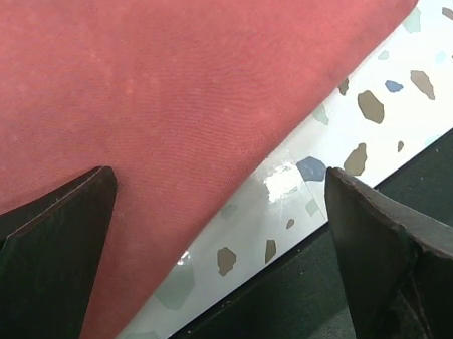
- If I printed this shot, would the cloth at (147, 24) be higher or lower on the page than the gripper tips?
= higher
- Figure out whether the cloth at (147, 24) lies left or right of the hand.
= left
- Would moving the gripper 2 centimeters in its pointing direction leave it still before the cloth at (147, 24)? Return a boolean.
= true
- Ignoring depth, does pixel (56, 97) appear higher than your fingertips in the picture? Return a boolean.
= true
